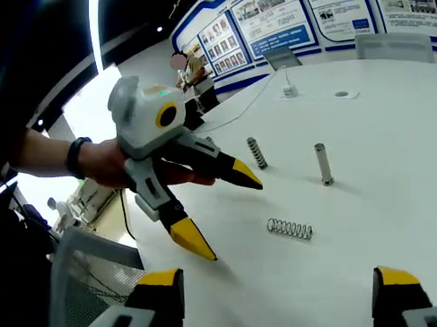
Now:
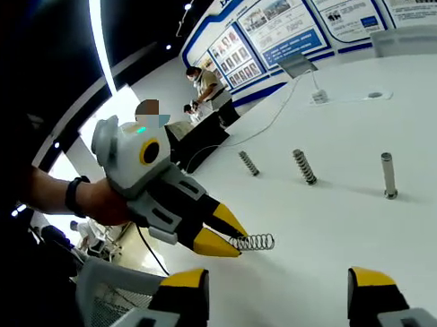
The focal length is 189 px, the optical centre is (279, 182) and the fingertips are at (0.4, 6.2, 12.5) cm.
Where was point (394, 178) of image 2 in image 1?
[329, 167]
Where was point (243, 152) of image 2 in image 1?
[209, 138]
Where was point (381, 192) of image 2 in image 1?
[319, 179]
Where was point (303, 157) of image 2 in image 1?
[255, 144]
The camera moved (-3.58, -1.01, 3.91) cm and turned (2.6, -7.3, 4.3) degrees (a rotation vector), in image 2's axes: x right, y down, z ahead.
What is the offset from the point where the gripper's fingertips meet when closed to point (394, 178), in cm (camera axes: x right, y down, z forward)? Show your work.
Match in image 1: (329, 167)
Lens distortion: too large to triangulate
Depth by eye ~ 17.6 cm
Right of the camera ~ 12.3 cm
Down from the camera ~ -0.4 cm
From the fingertips = (right, down, depth) - fingertips = (12.3, -0.4, 17.6) - (0.4, 6.2, 12.5) = (11.9, -6.6, 5.1) cm
Would the fingertips close on that exact spot? no
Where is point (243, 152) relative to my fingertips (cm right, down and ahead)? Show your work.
Match in image 1: (209, 138)
Lens distortion: too large to triangulate
Depth by eye ~ 35.2 cm
Right of the camera = (x - centre x) * depth / focal length = (243 - 279) * 35.2 / 189 = -6.7 cm
Down from the camera = (y - centre y) * depth / focal length = (152 - 182) * 35.2 / 189 = -5.6 cm
From the fingertips = (right, down, depth) - fingertips = (-6.7, -5.6, 35.2) - (0.4, 6.2, 12.5) = (-7.1, -11.8, 22.7) cm
Would the fingertips close on that exact spot? no
